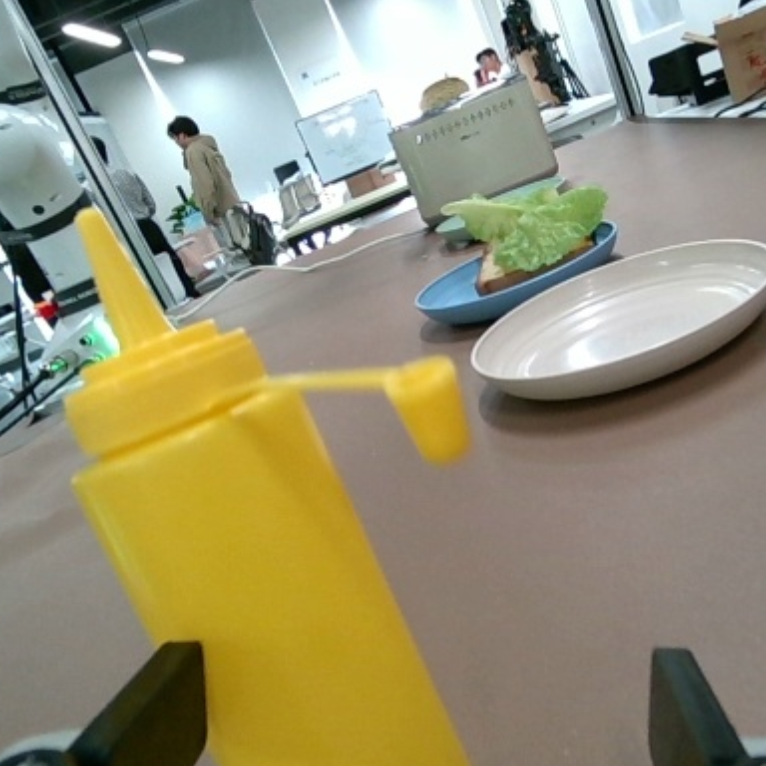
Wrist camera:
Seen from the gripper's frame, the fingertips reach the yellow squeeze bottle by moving 3.4cm left, 4.6cm up and 3.3cm back.
